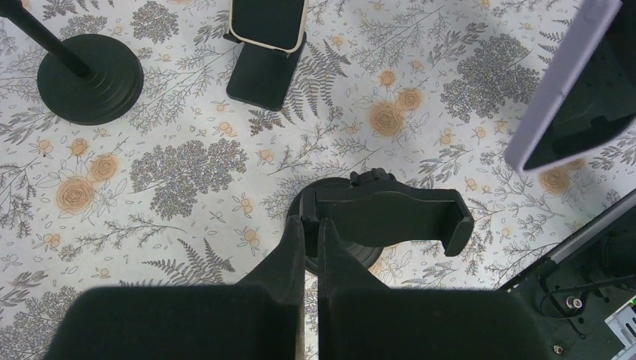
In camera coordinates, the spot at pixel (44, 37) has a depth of 30.0 cm.
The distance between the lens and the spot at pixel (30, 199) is 34.8 cm.
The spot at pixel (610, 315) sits 35.8 cm from the camera.
